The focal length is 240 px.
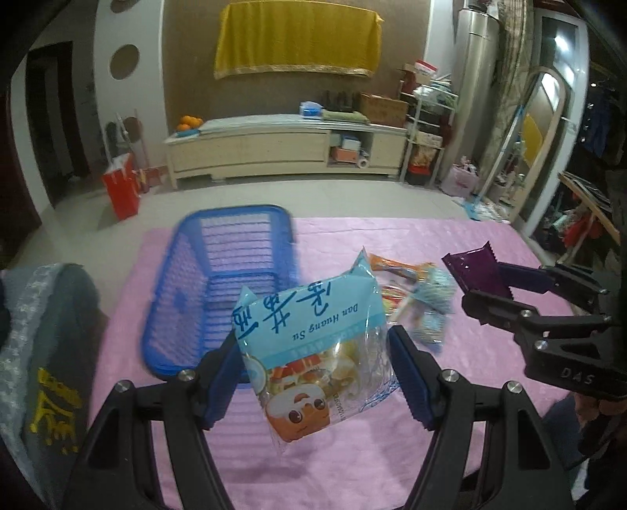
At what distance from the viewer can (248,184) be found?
4.815ft

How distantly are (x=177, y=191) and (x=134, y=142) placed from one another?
648 mm

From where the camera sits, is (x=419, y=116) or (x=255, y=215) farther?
(x=419, y=116)

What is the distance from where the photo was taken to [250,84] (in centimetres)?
129.3

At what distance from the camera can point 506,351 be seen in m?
0.344

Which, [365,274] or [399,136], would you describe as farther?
[399,136]

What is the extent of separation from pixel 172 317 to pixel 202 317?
99 mm

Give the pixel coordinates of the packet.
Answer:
[474,270]

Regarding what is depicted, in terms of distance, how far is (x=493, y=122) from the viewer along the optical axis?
1.319 meters

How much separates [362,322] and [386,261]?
37.6 centimetres

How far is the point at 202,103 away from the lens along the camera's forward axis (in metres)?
1.317

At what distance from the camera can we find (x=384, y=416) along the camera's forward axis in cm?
28.6

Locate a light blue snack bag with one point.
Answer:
(313,345)

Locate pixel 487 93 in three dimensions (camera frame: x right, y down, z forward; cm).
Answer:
(131.8, -131.2, 113.5)

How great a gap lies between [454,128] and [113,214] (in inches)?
103.83

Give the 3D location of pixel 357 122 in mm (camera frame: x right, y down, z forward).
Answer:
(272, -953, 1397)

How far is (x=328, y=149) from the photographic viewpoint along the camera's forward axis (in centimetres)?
143.3

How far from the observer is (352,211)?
1.323 m

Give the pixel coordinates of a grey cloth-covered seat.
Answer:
[39,353]

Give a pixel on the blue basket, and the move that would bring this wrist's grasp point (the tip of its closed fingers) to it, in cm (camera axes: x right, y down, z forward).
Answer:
(220, 290), offset (-17.2, 1.2, 27.1)

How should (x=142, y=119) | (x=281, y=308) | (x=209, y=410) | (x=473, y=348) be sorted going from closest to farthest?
(x=209, y=410)
(x=281, y=308)
(x=473, y=348)
(x=142, y=119)
